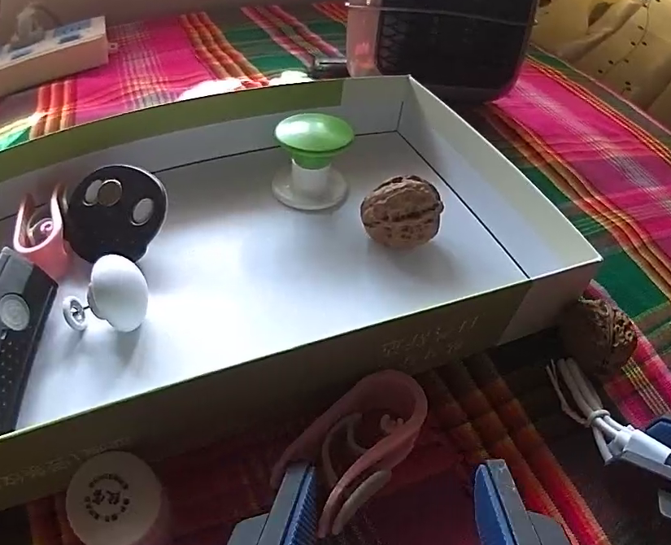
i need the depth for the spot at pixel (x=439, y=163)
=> About 24 cm from the camera.
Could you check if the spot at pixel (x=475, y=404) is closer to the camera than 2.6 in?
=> no
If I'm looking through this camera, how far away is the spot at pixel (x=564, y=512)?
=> 13 cm from the camera.
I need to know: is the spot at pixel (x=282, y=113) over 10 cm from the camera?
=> yes
